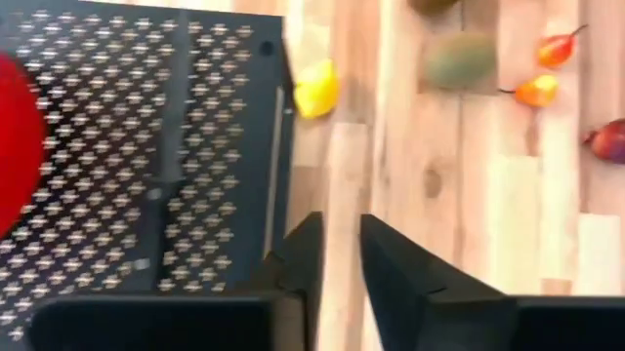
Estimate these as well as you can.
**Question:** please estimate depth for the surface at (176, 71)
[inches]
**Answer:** About 7.6 inches

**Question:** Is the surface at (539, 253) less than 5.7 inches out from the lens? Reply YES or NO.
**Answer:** NO

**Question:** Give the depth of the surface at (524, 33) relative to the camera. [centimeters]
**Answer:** About 34.8 centimeters

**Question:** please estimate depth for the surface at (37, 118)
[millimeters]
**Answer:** About 175 millimeters

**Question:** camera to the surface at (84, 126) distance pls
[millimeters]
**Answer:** About 193 millimeters

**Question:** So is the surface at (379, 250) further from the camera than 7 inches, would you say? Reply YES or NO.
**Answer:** NO

